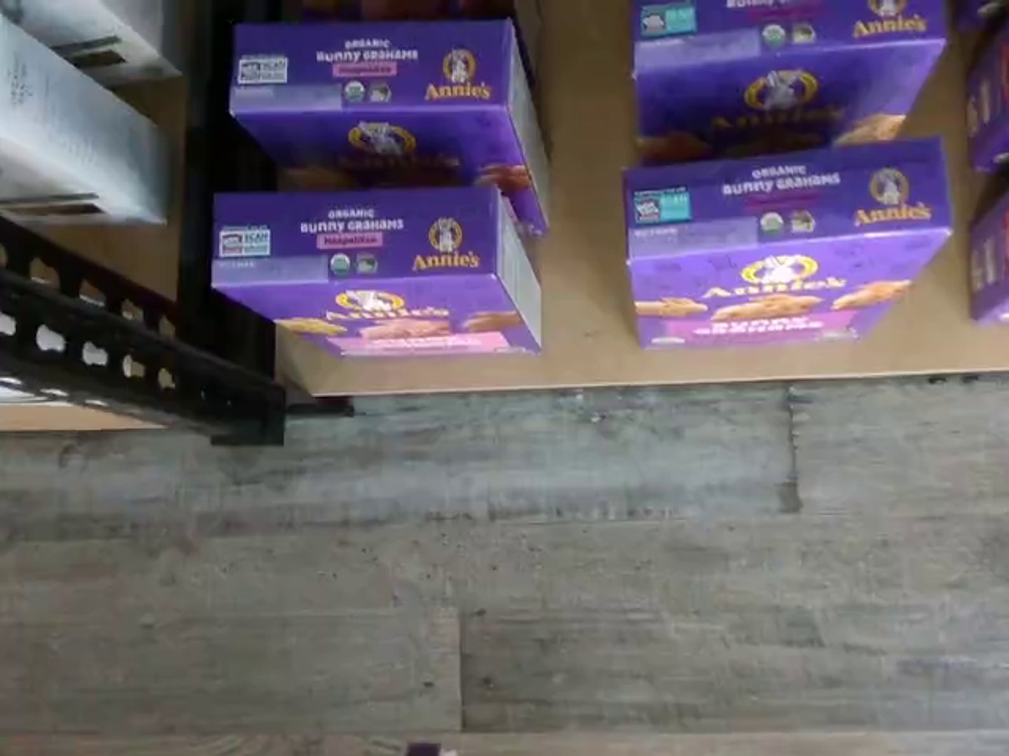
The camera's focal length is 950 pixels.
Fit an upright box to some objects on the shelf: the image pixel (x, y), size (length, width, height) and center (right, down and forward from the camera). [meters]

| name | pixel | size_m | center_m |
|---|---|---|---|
| purple cracker box | [804, 246] | [0.135, 0.051, 0.203] | [0.138, -0.056, 0.515] |
| purple cracker box | [394, 271] | [0.138, 0.049, 0.202] | [-0.053, -0.047, 0.543] |

